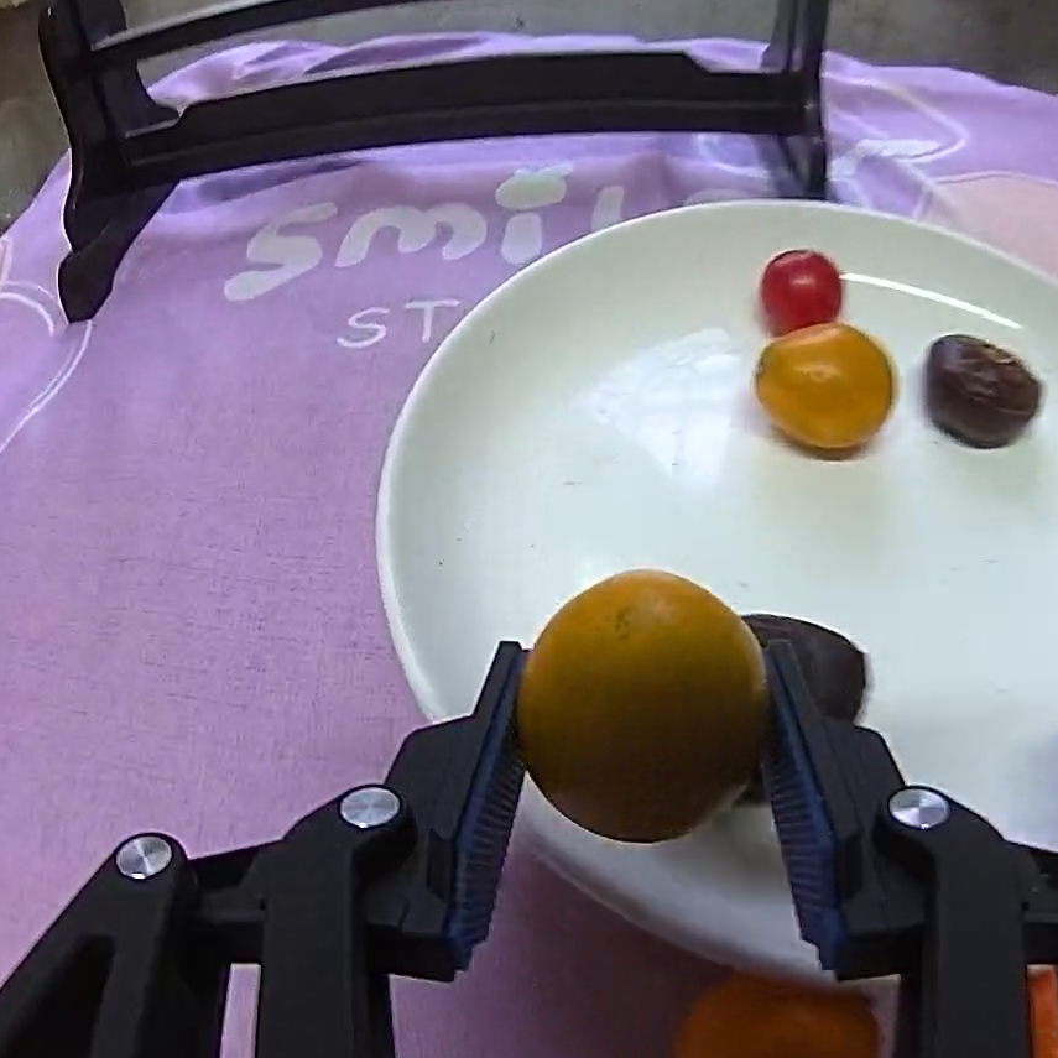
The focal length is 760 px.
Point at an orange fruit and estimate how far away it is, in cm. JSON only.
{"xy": [641, 704], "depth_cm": 9.7}
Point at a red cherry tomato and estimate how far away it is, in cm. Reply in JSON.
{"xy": [799, 286], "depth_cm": 24.5}
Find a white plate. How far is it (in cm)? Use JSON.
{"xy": [1047, 604], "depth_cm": 19.5}
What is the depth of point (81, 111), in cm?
26.1
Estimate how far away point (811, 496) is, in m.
0.219
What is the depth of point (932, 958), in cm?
5.6
